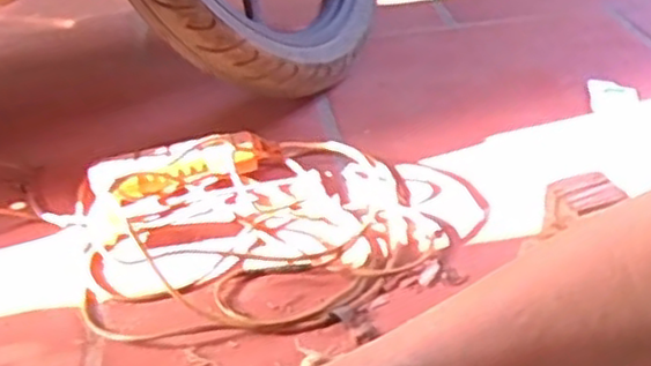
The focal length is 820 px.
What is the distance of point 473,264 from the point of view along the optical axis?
827mm

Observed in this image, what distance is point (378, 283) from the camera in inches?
31.58

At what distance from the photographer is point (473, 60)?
48.81 inches

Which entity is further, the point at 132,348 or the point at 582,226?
the point at 132,348

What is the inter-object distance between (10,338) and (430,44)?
779mm

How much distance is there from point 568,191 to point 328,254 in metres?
0.325

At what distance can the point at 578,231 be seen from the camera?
0.370 m

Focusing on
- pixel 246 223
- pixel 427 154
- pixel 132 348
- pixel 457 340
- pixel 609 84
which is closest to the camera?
pixel 457 340

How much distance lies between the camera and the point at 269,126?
44.05 inches

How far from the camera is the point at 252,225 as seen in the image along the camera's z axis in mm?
892

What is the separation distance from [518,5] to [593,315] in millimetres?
1131

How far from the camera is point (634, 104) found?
1.106 metres

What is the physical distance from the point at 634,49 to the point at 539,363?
1.024m

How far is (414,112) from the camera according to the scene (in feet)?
3.567

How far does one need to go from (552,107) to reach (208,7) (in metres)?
0.472

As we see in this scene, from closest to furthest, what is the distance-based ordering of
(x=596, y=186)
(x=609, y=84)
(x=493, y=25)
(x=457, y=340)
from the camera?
(x=457, y=340) < (x=596, y=186) < (x=609, y=84) < (x=493, y=25)

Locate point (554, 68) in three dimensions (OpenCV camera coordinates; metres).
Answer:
(0.335, -0.168, 1.203)

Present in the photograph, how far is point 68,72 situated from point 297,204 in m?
0.595

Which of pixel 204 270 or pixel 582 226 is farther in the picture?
pixel 204 270

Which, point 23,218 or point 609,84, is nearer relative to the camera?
point 23,218

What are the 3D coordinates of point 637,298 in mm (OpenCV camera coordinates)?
(132, 49, 347)

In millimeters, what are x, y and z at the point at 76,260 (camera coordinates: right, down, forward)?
(-275, 86, 898)

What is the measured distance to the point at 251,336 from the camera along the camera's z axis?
29.68 inches
